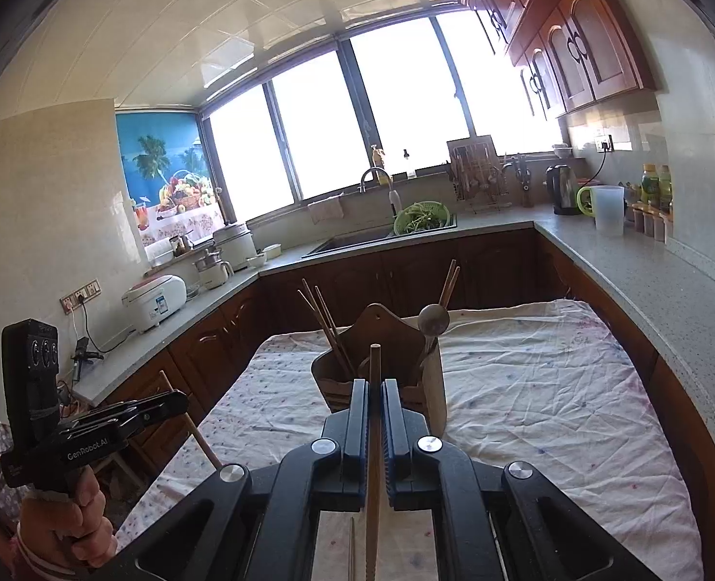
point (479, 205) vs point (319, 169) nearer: Point (479, 205)
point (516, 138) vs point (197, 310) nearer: Point (197, 310)
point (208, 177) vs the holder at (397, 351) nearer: The holder at (397, 351)
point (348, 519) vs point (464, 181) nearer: Point (348, 519)
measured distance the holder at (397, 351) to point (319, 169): 6.5 ft
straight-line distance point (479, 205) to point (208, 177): 6.8 ft
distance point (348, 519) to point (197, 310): 4.0 ft
